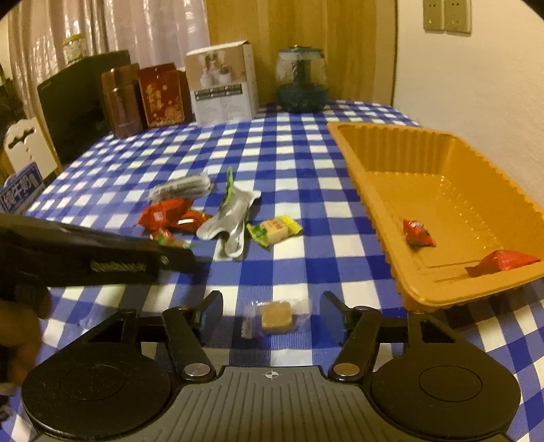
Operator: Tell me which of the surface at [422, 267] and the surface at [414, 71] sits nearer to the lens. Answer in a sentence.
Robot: It looks like the surface at [422, 267] is nearer.
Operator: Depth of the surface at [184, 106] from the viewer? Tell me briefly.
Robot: Estimated at 54.8 centimeters.
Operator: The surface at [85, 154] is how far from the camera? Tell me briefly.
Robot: Looks like 51.6 centimeters.
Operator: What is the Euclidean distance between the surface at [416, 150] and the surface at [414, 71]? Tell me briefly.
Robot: Best guess: 37.1 centimeters.
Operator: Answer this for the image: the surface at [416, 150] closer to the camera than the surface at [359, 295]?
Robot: Nope.
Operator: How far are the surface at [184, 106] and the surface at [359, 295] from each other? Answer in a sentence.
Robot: My estimate is 58.8 centimeters.
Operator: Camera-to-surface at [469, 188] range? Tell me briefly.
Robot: Roughly 26.1 centimeters.
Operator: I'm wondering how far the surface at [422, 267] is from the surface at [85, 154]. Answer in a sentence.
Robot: I get 74.1 centimeters.
